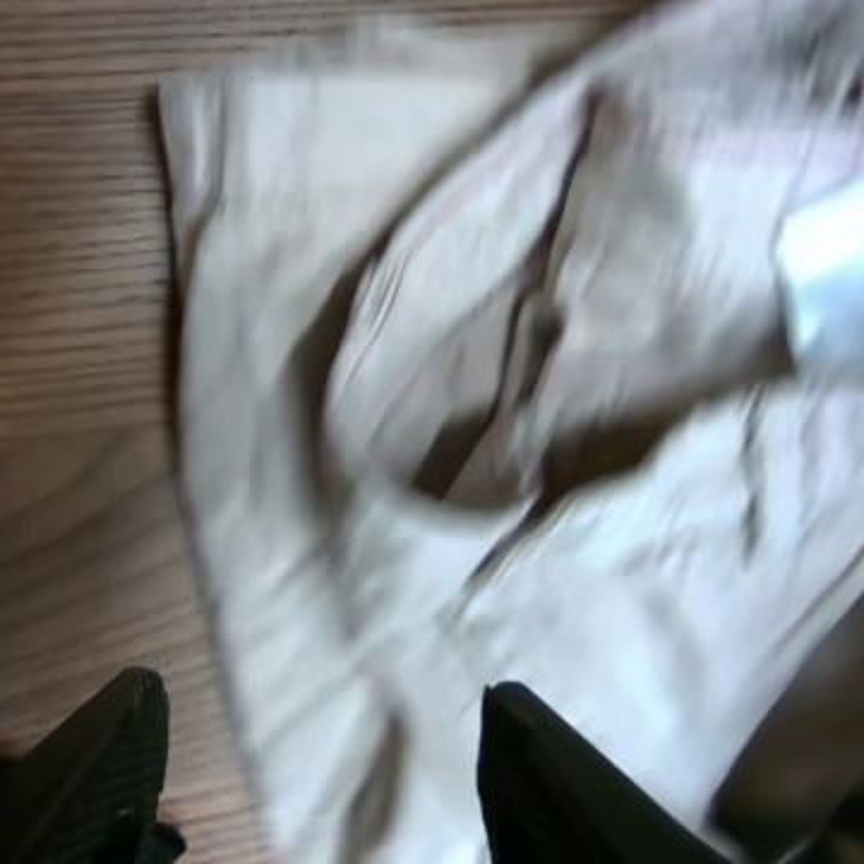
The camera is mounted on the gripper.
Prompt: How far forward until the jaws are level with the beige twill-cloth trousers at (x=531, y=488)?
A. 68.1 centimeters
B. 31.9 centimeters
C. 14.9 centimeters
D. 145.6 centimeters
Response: C. 14.9 centimeters

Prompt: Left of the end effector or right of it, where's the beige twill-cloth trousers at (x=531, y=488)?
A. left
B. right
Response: B. right

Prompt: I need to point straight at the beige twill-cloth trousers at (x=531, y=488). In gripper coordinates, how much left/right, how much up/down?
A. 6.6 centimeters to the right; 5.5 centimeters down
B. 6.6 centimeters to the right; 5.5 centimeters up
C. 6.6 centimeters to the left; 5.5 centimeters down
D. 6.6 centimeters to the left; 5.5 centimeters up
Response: A. 6.6 centimeters to the right; 5.5 centimeters down

